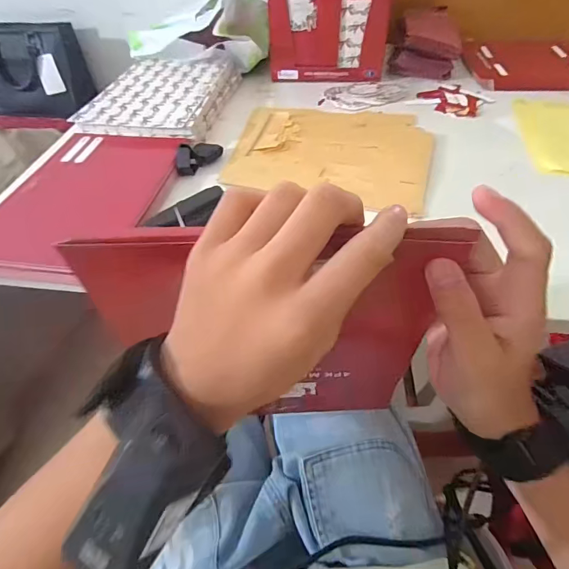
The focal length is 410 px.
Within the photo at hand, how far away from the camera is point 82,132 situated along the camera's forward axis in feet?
1.947

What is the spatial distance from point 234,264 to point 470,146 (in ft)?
1.732

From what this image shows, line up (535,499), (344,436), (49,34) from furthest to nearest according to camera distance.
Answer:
(49,34) > (344,436) > (535,499)

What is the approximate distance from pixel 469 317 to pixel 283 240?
0.332 ft

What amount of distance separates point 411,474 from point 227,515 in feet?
0.593

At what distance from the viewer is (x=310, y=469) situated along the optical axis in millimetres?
396

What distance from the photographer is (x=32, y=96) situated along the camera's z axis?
947 mm

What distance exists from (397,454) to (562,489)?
204mm

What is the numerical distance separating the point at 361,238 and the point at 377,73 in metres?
0.671

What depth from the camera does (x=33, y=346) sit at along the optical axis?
72.8cm

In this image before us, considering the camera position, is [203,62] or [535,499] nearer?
[535,499]

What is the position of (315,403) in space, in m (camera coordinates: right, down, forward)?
(0.028, 0.104, 0.379)

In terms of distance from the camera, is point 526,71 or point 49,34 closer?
point 526,71

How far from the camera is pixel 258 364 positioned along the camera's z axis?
0.157 meters

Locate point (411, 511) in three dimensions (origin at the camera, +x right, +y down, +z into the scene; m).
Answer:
(0.118, 0.207, 0.398)

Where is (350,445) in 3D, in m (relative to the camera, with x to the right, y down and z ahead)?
(0.064, 0.152, 0.411)

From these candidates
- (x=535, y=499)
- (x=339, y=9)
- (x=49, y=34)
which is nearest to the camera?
(x=535, y=499)

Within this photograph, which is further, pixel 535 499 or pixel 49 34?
pixel 49 34

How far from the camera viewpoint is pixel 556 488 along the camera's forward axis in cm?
23.1

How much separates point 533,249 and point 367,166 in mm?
374

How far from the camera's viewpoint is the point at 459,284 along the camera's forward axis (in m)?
0.196

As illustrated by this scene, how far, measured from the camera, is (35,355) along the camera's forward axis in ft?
2.389

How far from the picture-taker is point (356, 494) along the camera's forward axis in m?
0.393
